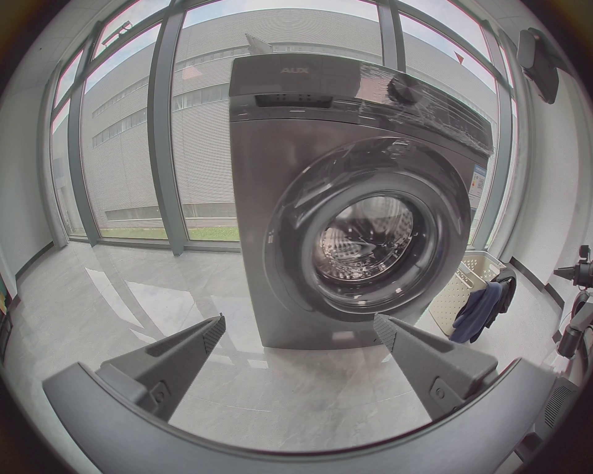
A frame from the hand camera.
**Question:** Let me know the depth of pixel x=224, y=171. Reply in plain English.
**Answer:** 37.3 inches or so.

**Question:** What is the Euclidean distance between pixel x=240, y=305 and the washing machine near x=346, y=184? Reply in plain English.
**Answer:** I'd say 28.8 inches.

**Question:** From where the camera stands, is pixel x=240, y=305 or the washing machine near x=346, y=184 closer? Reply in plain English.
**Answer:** The washing machine near x=346, y=184 sits closer.

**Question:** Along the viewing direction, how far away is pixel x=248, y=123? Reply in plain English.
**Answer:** The camera is 8.6 inches from pixel x=248, y=123.

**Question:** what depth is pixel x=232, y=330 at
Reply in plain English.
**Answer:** Looks like 23.9 inches.

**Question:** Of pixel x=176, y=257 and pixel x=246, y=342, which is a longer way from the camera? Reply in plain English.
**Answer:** Looks like pixel x=176, y=257.

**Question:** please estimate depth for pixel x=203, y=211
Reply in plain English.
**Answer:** The camera is 42.4 inches from pixel x=203, y=211.

